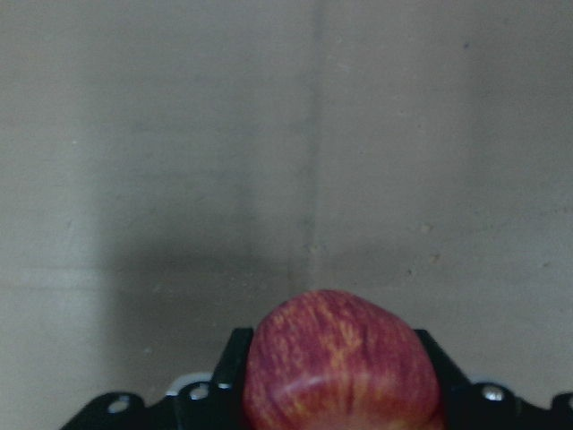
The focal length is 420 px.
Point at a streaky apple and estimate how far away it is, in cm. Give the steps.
Pixel: (335, 363)
Edges: (247, 360), (429, 360)
Size in pixels = 429 - 247 = 182 px
True size ≈ 5.1 cm
Depth = focal length * true size / size in pixels = 420 * 5.1 / 182 = 11.8 cm
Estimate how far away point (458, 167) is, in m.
0.19
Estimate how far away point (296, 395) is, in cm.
10.5
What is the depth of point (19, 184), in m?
0.19
